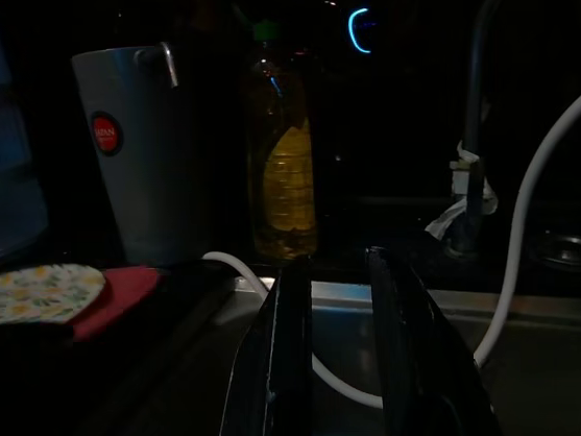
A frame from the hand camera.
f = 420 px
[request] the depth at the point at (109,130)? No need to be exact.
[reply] 0.44 meters
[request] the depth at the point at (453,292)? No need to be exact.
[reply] 0.41 meters
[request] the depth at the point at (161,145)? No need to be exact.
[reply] 0.44 meters
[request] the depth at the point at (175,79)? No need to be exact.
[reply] 0.34 meters
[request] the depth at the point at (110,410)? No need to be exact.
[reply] 0.31 meters
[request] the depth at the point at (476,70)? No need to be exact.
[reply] 0.37 meters
